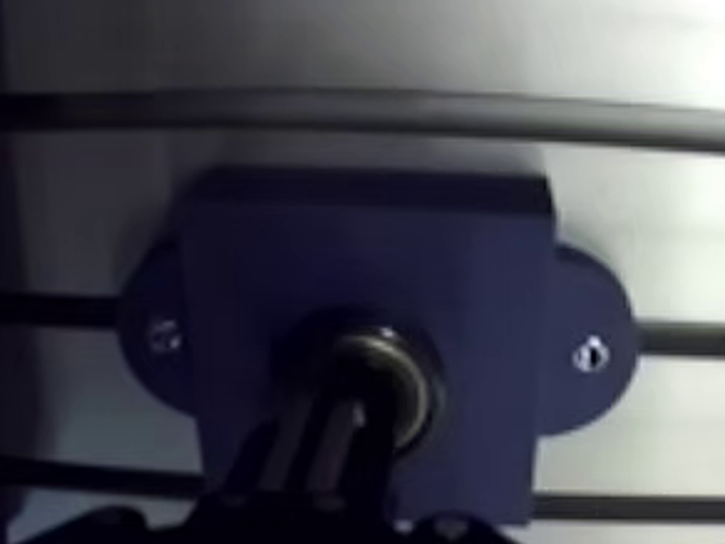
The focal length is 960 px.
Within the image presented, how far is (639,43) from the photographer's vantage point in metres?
0.186

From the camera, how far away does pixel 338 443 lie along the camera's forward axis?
0.160 m

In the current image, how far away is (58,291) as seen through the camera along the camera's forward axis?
227mm

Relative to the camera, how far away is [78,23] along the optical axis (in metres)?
0.199

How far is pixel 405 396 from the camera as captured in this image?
186 millimetres

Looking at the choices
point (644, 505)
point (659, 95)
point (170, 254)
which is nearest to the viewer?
point (659, 95)

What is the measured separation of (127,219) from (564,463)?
0.121m

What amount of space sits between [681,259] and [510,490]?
6.4 centimetres

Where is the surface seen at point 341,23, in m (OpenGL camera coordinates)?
(-0.005, 0.051, -0.193)

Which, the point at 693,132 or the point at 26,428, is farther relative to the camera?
the point at 26,428

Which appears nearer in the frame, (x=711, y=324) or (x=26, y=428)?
(x=711, y=324)

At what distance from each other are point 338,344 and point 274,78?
58 millimetres

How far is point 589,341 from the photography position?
0.672 feet

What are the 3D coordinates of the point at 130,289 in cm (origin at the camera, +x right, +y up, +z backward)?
(-5.3, -0.3, -21.3)

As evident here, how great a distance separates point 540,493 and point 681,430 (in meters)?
0.041

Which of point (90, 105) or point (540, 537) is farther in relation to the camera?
point (540, 537)

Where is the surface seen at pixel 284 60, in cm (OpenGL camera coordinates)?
(-1.7, 4.4, -19.7)

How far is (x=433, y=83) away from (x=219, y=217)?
0.169 ft

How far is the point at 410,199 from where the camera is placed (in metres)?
0.185

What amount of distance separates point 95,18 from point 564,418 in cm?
13.8

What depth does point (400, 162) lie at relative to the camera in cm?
20.2

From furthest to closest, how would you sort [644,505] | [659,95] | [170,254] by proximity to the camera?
[644,505], [170,254], [659,95]

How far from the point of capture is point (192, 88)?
7.93 inches
